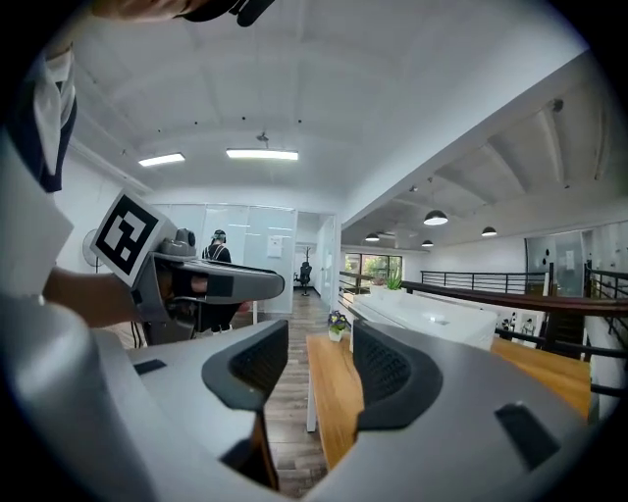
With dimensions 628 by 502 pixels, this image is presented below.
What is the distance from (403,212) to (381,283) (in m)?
5.366

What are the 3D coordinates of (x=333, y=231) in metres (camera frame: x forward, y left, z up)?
(3.451, -0.320, 0.410)

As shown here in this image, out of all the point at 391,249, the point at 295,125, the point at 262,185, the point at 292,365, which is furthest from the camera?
the point at 391,249

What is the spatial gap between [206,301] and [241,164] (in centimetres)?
386.0

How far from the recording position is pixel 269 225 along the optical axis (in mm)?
3189

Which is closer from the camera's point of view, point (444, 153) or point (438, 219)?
point (444, 153)

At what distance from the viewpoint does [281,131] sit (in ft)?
7.848

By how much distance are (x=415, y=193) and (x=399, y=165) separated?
2898mm

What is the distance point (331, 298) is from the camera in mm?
3282

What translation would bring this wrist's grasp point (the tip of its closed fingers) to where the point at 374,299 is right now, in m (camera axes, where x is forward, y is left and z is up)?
(0.383, -0.200, -0.124)

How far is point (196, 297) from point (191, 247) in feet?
0.255

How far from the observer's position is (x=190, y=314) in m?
0.106

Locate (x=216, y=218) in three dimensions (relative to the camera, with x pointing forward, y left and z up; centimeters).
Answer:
(298.7, 238.9, 72.2)

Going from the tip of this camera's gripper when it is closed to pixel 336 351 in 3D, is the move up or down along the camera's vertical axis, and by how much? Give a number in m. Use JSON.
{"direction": "down", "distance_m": 0.398}

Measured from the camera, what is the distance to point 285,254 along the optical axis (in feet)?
10.514

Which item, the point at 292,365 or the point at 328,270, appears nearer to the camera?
the point at 292,365

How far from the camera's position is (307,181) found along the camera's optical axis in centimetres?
336.9

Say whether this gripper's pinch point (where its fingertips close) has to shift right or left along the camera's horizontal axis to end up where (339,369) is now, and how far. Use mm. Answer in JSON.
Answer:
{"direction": "right", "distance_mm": 78}

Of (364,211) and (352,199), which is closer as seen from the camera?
(364,211)

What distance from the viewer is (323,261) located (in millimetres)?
4124

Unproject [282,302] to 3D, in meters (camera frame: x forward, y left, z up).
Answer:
(3.073, 0.817, -1.164)

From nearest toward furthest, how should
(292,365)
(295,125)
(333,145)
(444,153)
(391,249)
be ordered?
(444,153), (292,365), (295,125), (333,145), (391,249)

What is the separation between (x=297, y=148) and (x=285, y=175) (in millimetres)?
753

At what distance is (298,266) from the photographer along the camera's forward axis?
544.1 centimetres

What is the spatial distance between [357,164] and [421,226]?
15.179ft

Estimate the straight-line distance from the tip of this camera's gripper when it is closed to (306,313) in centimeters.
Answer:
338.0

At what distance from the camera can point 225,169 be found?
3.030 m
